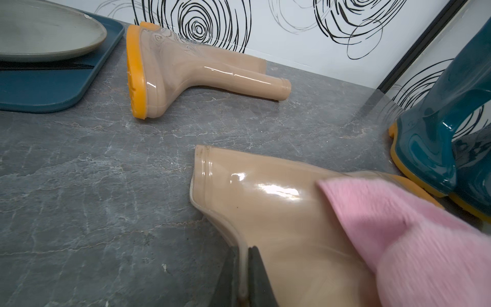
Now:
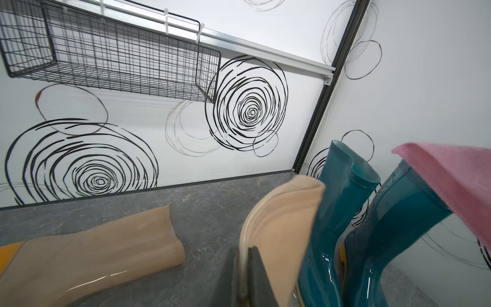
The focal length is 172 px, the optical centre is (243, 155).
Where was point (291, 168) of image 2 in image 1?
[376, 87]
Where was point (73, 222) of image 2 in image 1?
hidden
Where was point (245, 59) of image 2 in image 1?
out of view
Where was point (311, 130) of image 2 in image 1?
[427, 37]
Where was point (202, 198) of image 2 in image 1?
[289, 74]
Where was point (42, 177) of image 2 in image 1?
[155, 4]
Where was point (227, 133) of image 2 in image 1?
[330, 7]
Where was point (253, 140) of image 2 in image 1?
[353, 30]
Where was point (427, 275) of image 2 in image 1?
out of view
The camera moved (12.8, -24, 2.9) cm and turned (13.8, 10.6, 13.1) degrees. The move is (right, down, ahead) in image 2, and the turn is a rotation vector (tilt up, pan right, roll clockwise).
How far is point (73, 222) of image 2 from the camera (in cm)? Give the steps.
Match in image 1: hidden, so can't triangulate
Depth ≈ 39.9 cm
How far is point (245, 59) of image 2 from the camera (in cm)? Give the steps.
Match in image 1: out of view, so can't triangulate
Depth ≈ 51.3 cm
